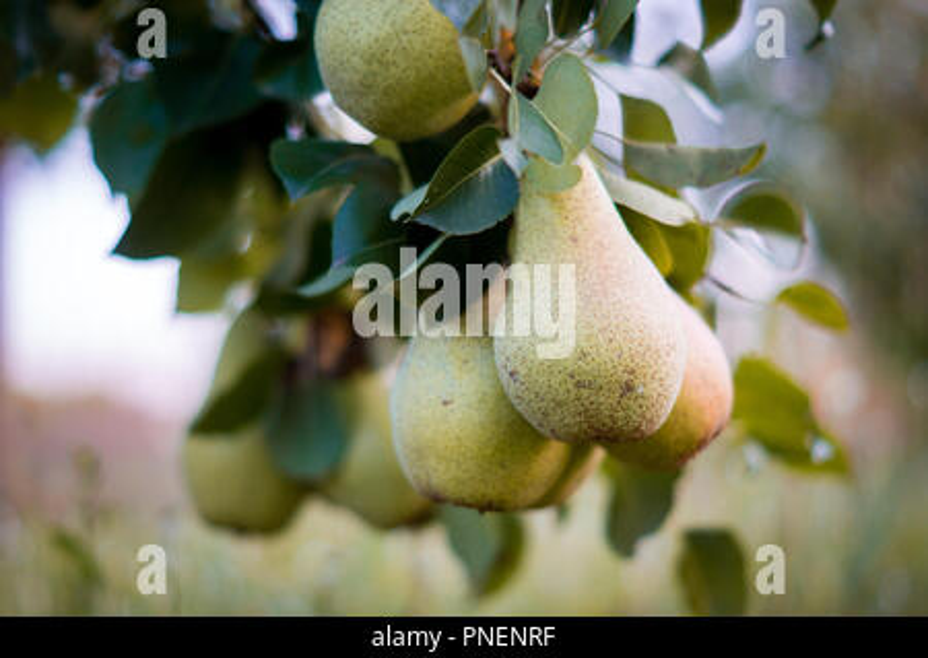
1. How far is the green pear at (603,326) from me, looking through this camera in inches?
The camera is 18.6 inches from the green pear at (603,326).
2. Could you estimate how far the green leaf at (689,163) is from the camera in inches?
Maybe 21.3 inches.
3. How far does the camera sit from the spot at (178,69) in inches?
Looks like 26.0 inches.
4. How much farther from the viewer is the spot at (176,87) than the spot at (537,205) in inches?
5.7 inches, approximately.
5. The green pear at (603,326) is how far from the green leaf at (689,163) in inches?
Around 4.1 inches, point to point.
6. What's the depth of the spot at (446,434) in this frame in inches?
Maybe 20.0 inches.
